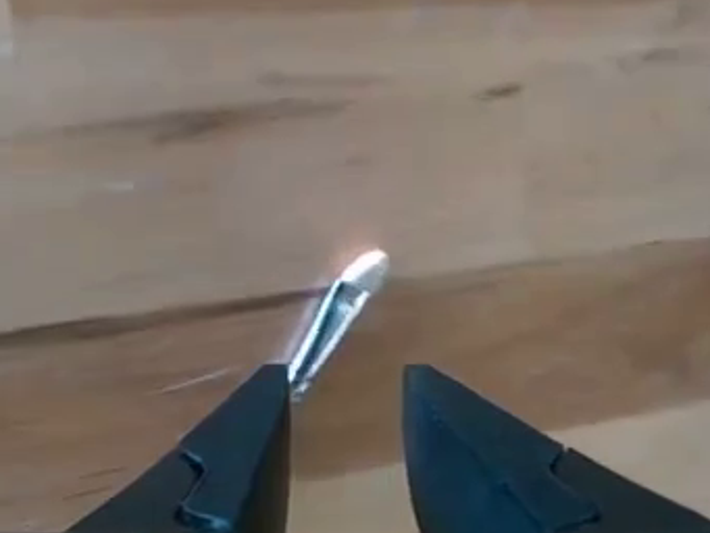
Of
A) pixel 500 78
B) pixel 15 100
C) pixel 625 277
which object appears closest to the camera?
pixel 15 100

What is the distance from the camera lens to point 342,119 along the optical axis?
0.145 meters

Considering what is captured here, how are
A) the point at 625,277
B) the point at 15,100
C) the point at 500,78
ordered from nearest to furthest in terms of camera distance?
the point at 15,100 < the point at 500,78 < the point at 625,277

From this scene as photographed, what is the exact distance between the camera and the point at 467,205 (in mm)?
158

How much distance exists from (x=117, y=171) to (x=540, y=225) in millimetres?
97

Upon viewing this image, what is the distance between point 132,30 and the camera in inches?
5.03

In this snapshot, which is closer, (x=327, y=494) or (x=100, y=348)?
(x=100, y=348)

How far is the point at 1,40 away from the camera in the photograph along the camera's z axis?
120 mm

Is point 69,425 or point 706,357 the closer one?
point 69,425

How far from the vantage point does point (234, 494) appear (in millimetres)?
63

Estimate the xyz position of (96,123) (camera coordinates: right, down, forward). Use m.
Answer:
(-0.051, -0.028, 0.129)

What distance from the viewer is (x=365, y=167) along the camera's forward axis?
0.488ft

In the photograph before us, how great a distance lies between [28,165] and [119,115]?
0.066ft

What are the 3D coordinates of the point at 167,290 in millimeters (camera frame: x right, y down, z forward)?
(-39, 5, 140)

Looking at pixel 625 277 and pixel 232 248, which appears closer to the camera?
pixel 232 248

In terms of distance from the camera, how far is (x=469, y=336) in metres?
0.165

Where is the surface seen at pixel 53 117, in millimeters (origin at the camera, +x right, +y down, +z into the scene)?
(-58, -29, 126)

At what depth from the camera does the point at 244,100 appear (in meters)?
0.137

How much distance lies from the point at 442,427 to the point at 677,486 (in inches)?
5.59

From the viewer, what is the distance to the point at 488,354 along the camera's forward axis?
168mm

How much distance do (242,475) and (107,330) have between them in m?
0.081

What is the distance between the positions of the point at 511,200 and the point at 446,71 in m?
0.033

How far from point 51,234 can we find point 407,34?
0.084 m
